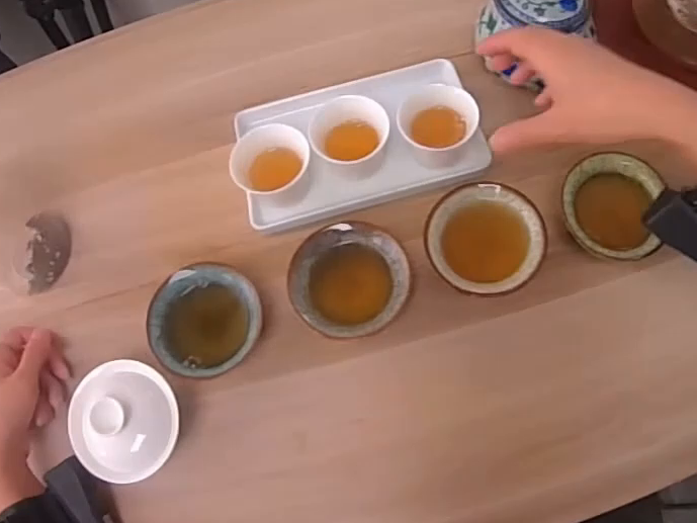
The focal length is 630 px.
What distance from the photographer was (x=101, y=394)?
0.43 meters

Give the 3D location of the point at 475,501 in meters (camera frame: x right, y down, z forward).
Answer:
(0.089, 0.171, 0.412)

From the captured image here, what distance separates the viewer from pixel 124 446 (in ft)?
1.37

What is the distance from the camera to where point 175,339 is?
18.51 inches

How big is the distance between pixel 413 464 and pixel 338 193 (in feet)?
0.73

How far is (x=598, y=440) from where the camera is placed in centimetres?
41.3

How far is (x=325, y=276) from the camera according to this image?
47.0 centimetres

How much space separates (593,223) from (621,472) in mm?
187

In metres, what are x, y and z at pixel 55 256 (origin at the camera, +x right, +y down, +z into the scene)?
(-0.264, -0.001, 0.520)

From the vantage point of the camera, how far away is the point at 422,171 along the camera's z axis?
505mm

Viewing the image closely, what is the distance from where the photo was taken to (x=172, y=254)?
537 millimetres

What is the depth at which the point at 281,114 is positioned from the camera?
520 millimetres

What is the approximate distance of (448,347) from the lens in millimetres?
442

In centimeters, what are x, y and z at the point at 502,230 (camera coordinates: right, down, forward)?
(11.3, -2.2, 44.8)
